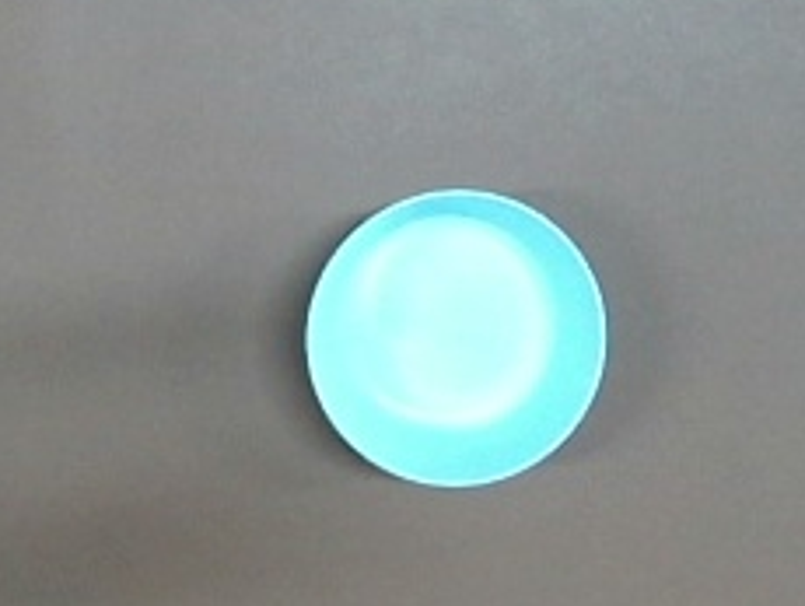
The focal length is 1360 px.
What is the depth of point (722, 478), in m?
0.593
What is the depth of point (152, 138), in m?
0.571
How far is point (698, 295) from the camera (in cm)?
58.1
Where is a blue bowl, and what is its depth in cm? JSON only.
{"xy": [456, 341], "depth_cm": 57.5}
